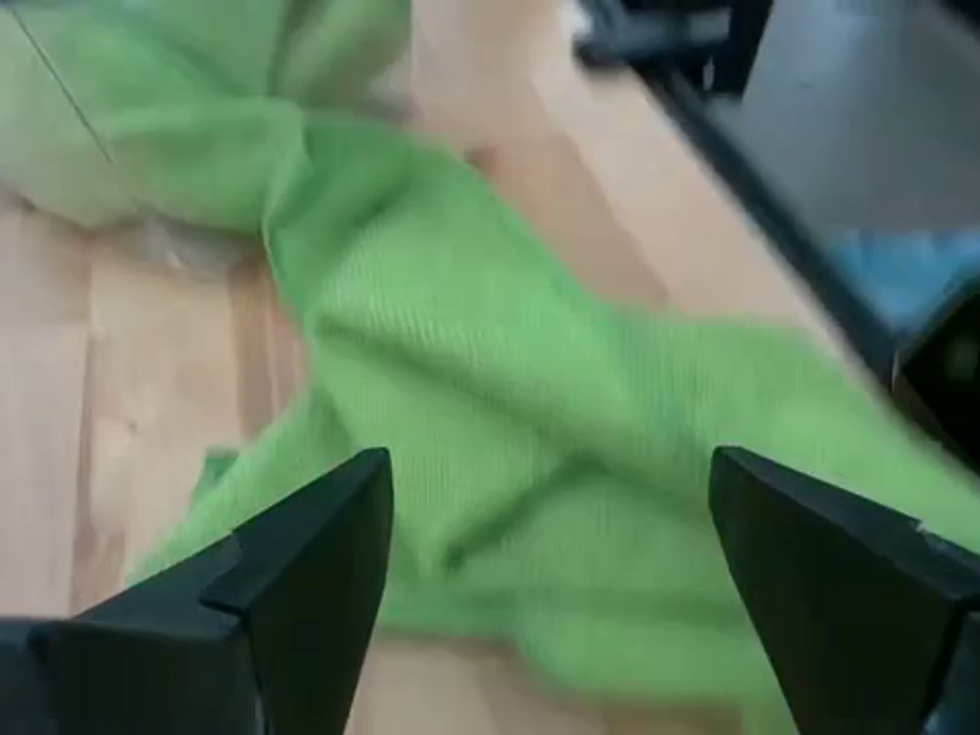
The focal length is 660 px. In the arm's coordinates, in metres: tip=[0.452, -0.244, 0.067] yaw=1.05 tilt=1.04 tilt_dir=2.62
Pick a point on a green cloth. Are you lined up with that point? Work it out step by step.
Green cloth: at (550, 401)
Going straight down, the gripper lands at: (539, 579)
Offset right in the picture ≈ 0.002 m
Offset up in the picture ≈ 0.027 m
Picture right, in the arm's axes = (cos(yaw), sin(yaw)) = (cos(1.05), sin(1.05)) = (0.498, 0.867)
Picture up, in the arm's axes = (-sin(yaw), cos(yaw)) = (-0.867, 0.498)
Move = offset right · picture right + offset up · picture up = 0.002 · (0.498, 0.867) + 0.027 · (-0.867, 0.498) = (-0.022, 0.015) m
Target = tip + move = (0.452, -0.244) + (-0.022, 0.015) = (0.430, -0.229) m
Distance to move = √((-0.022)² + 0.015²) = 0.027 m
Lined up (within 0.02 m)? 0.027 ≥ 0.02, so no
